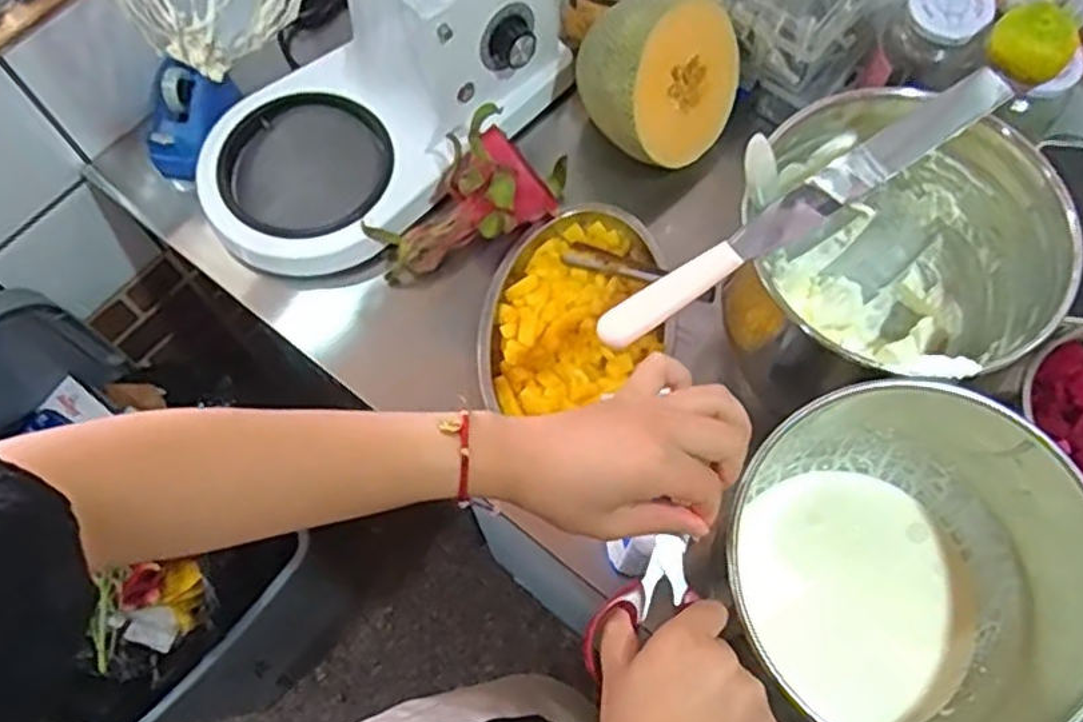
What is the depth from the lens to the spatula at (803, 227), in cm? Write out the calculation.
Opposite edges: (606, 345), (1006, 80)
True size across the line of sight ≈ 33.5 cm
Apparent size = √((1006 − 606)² + (345 − 80)²) = 480 px
Focal length ≈ 800 px
Depth = focal length × true size / apparent size = 800 × 33.5 / 480 = 55.8 cm
